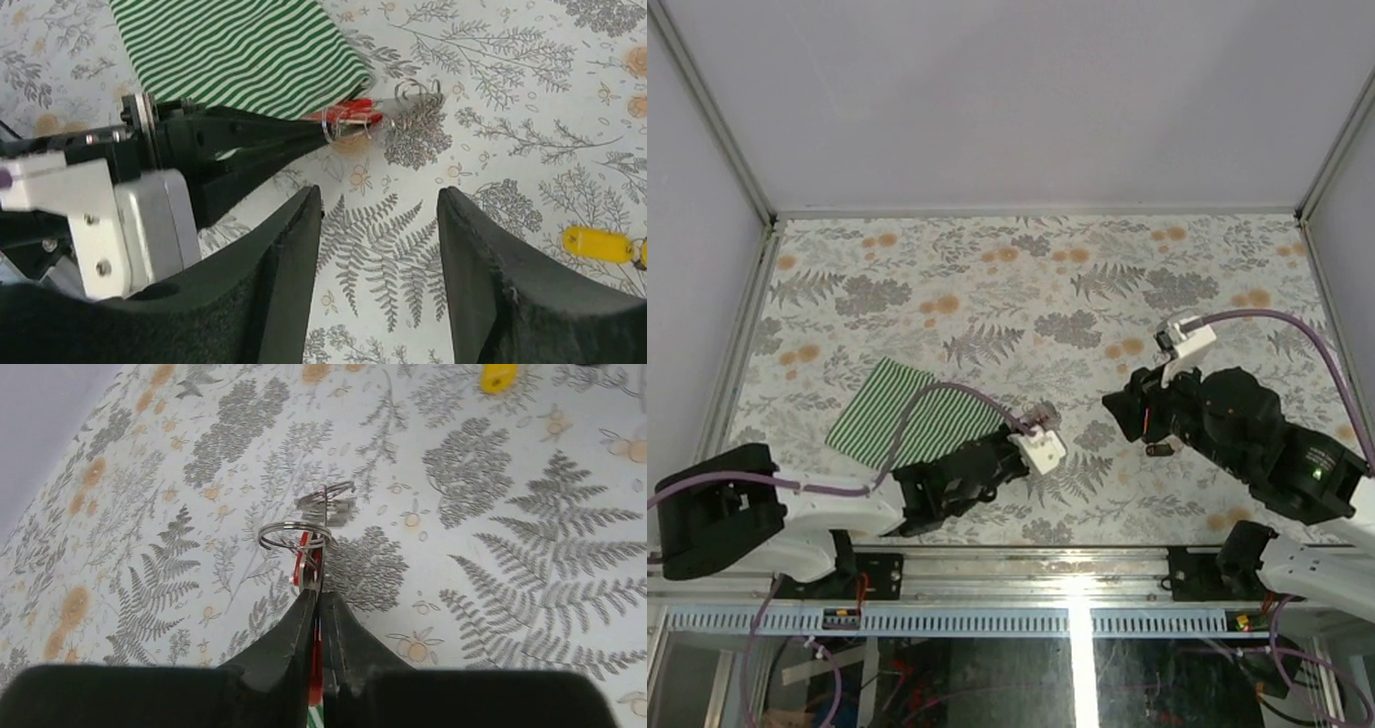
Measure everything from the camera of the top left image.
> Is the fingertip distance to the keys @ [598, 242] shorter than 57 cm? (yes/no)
yes
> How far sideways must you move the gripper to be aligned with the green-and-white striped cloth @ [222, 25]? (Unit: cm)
Something like 15.8 cm to the left.
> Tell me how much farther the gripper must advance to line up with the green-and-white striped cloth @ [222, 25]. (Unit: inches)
Roughly 12.6 in.
